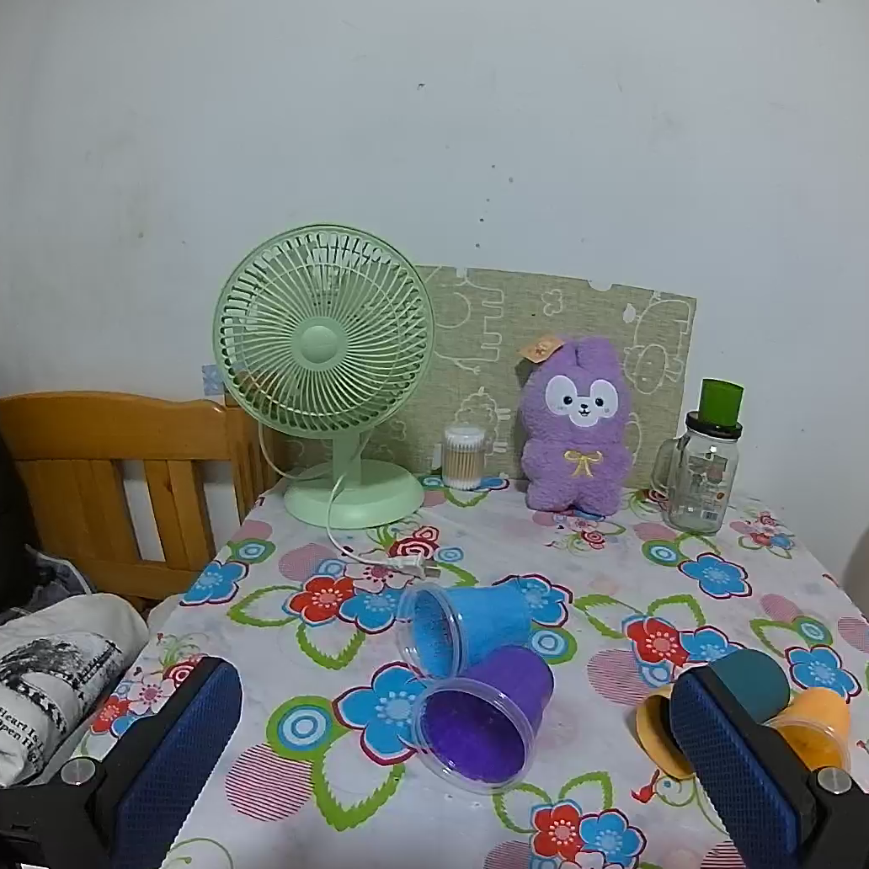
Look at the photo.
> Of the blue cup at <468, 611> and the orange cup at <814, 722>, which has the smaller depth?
Closer: the orange cup
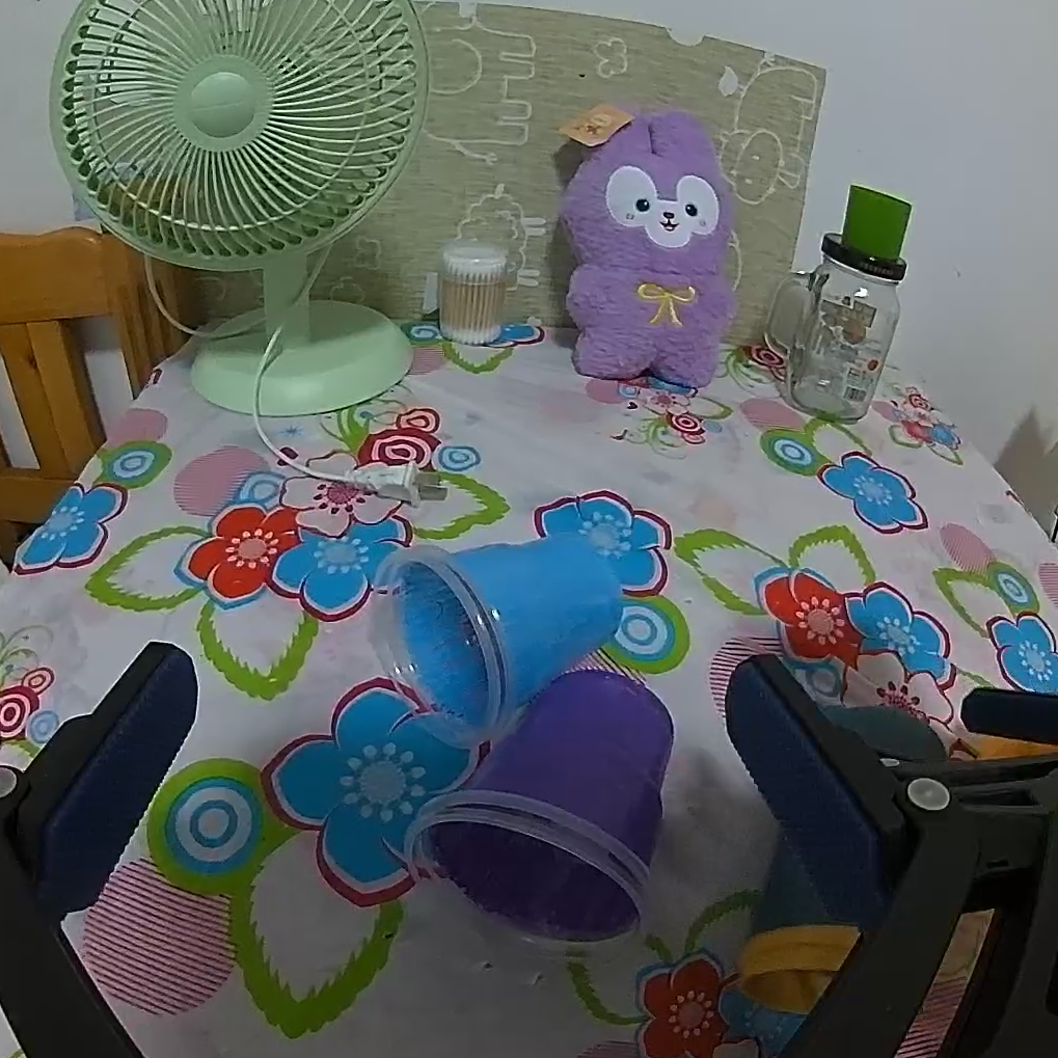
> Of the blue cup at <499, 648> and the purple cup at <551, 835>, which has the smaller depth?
Closer: the purple cup
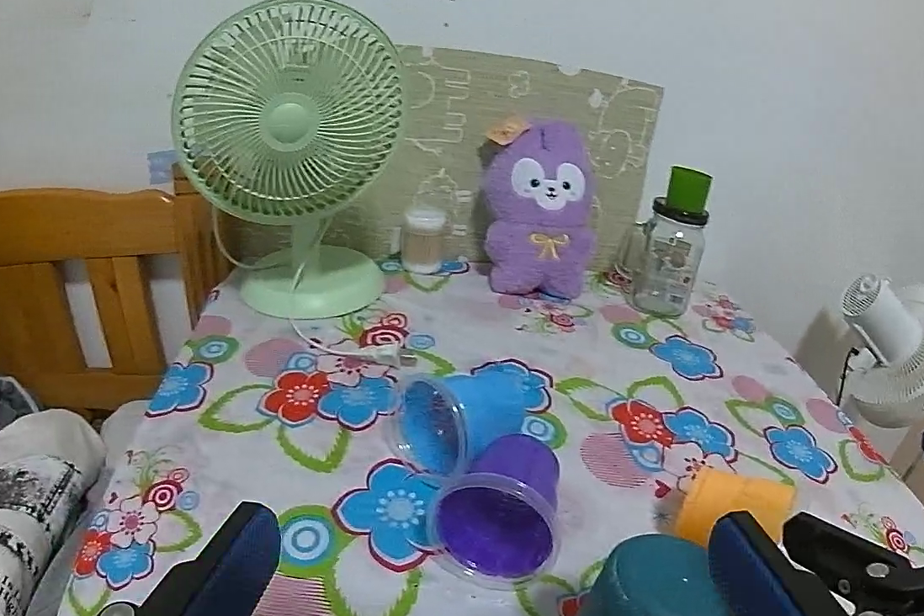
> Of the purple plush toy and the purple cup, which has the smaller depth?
Closer: the purple cup
